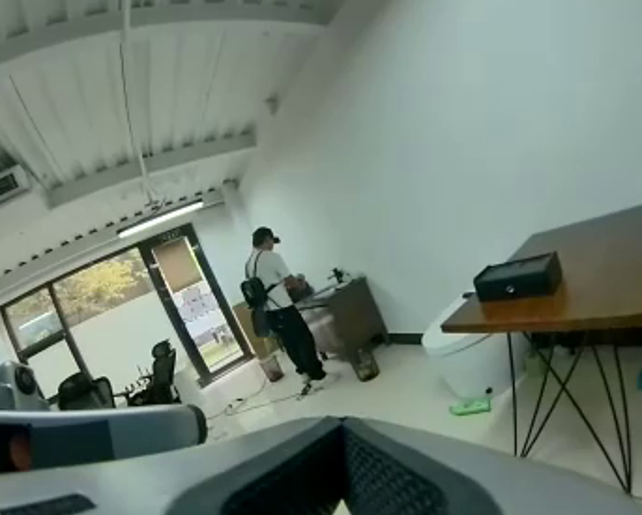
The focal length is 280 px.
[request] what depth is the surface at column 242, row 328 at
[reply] 4.21 m
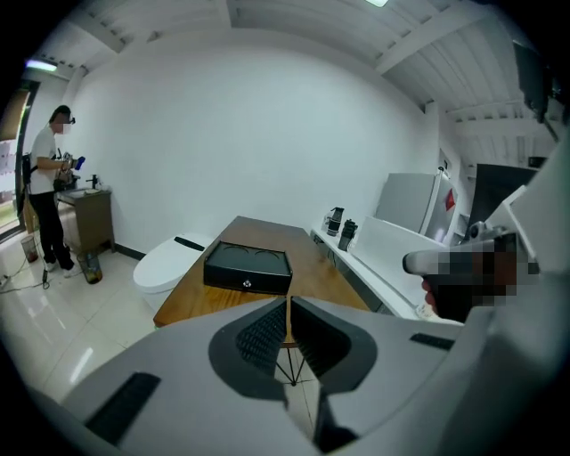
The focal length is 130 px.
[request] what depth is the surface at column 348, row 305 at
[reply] 0.38 m
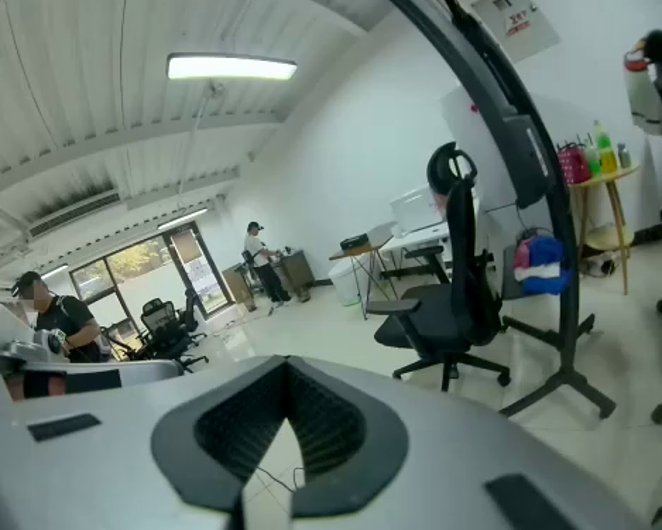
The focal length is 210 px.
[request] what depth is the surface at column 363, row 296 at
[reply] 2.64 m
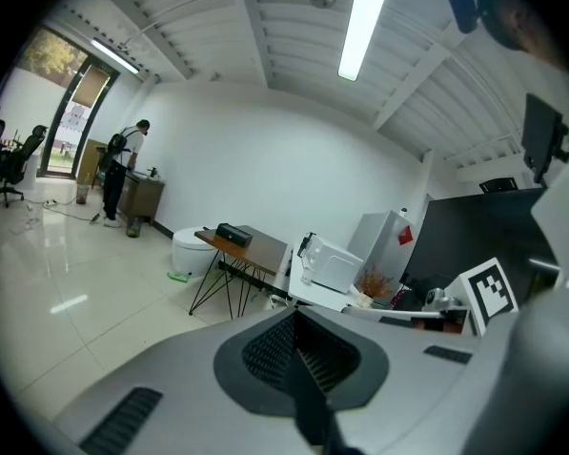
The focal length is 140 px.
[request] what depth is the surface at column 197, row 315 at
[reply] 1.01 m
